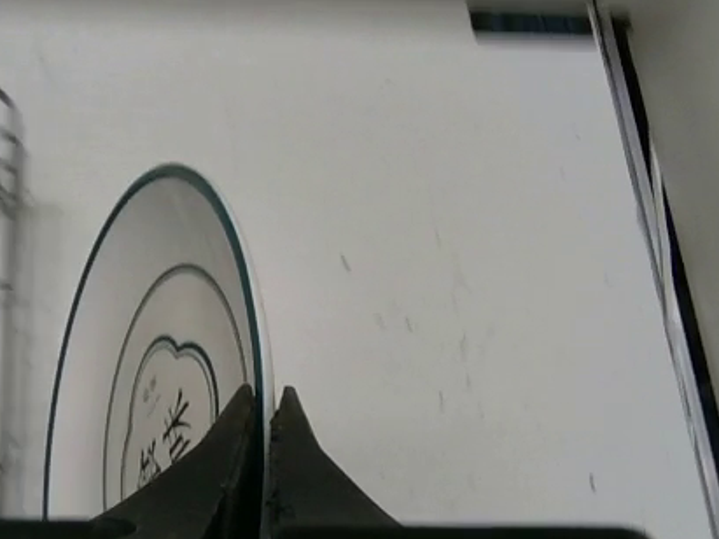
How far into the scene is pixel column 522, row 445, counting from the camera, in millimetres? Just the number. 473
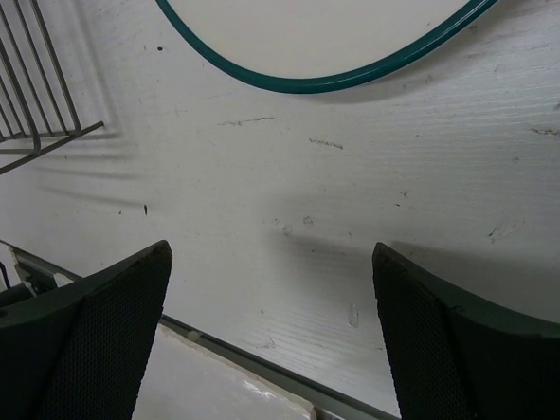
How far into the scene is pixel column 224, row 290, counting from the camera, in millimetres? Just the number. 246
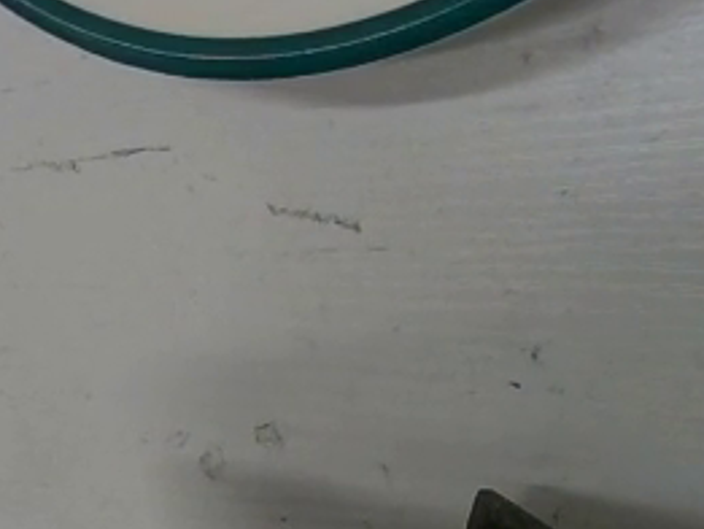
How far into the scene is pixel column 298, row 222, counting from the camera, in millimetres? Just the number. 161
